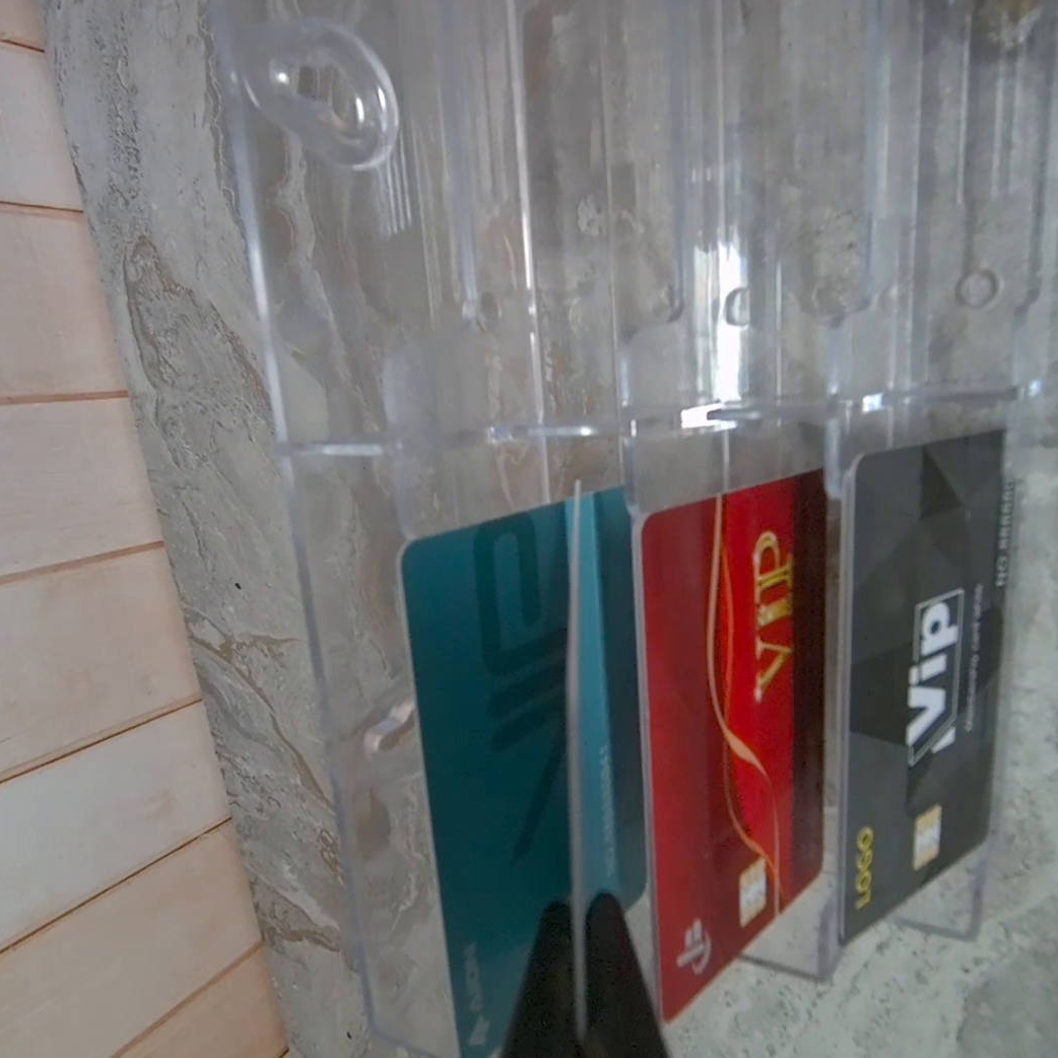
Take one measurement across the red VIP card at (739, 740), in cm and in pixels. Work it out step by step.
Real span ≈ 8.3 cm
Endpoints: (732, 494), (745, 945)
Span in pixels = √((745 - 732)² + (945 - 494)²) = 451 px
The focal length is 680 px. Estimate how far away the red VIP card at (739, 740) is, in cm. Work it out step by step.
Depth = focal length · real span / span in pixels = 680 · 8.3 / 451 = 12.5 cm
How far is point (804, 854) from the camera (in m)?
0.14
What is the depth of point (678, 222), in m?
0.16
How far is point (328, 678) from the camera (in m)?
0.27
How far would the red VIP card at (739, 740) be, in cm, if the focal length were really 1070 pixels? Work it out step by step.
Depth = focal length · real span / span in pixels = 1070 · 8.3 / 451 = 19.7 cm
